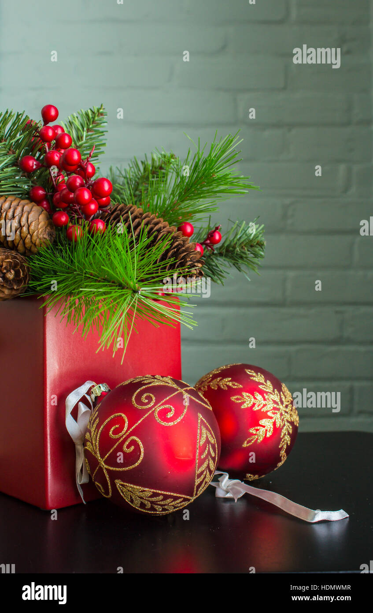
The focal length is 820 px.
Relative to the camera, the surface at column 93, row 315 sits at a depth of 49.5 cm.
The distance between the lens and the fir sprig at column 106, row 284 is 47.4 cm.
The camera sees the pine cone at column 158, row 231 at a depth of 50.8 cm.
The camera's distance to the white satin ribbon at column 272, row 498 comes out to 52.3 cm.
